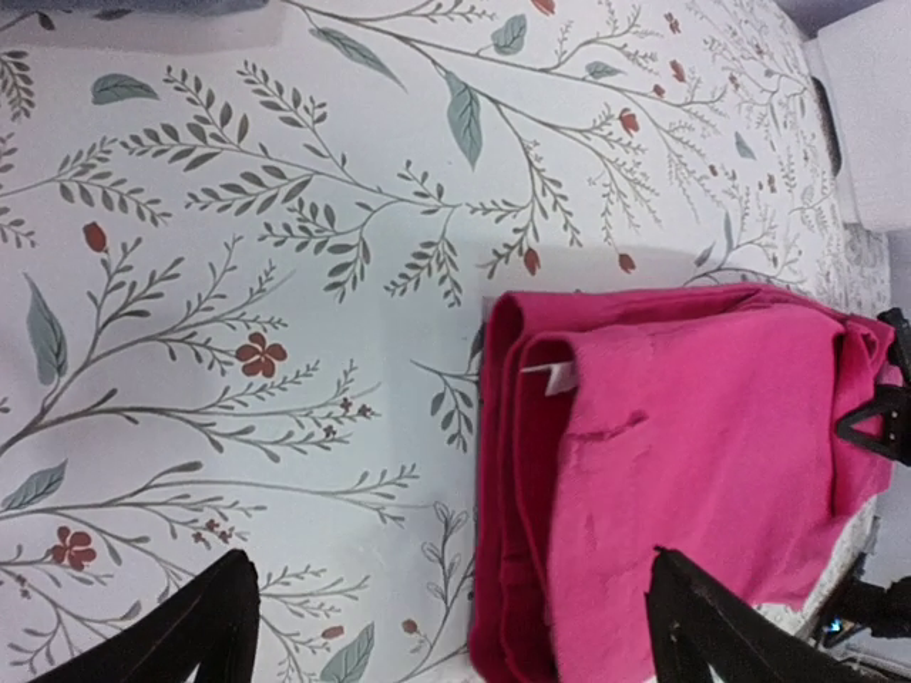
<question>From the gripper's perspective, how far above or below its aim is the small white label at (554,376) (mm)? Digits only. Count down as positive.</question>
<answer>-3</answer>
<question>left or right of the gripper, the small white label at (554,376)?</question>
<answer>right</answer>
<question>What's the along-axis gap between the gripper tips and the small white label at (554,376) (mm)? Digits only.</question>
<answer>80</answer>
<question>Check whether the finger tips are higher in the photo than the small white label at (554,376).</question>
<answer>no</answer>
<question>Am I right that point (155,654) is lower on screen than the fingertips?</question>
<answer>yes</answer>
